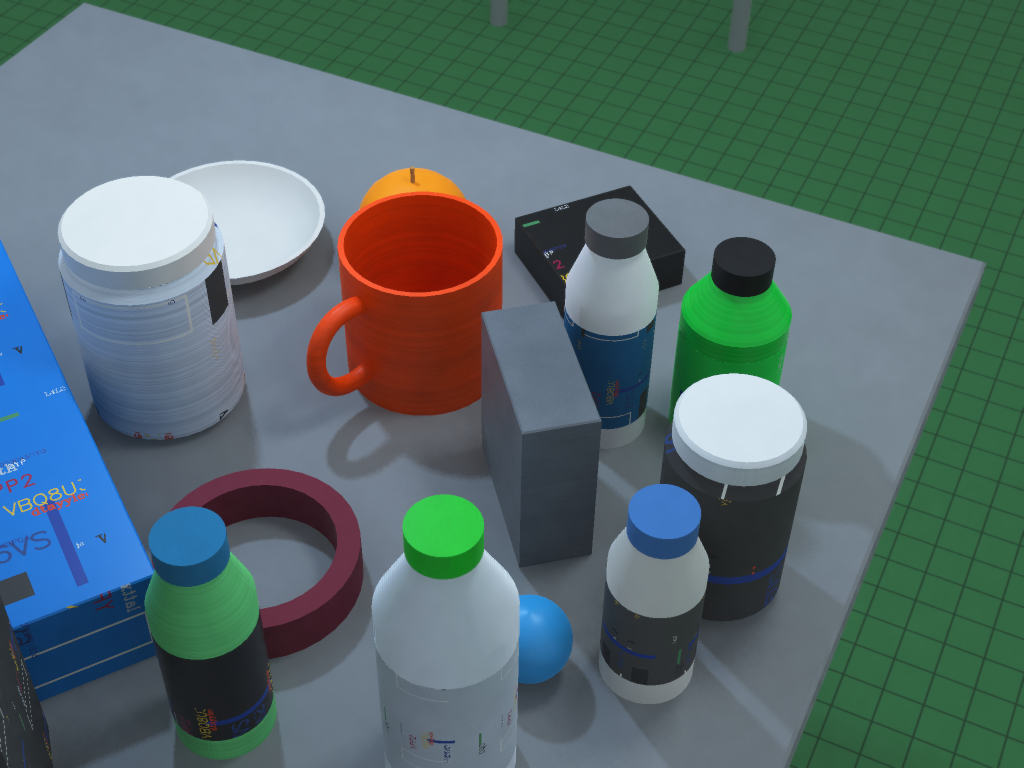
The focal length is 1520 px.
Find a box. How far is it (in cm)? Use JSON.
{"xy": [539, 433], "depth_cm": 67.6}
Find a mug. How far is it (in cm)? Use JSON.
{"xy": [412, 330], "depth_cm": 77.0}
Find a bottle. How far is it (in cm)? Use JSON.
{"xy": [654, 597], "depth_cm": 63.2}
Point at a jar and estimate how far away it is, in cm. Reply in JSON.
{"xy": [739, 483], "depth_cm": 64.8}
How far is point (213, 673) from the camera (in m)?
0.619
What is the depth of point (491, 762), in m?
0.629
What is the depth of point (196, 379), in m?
0.772
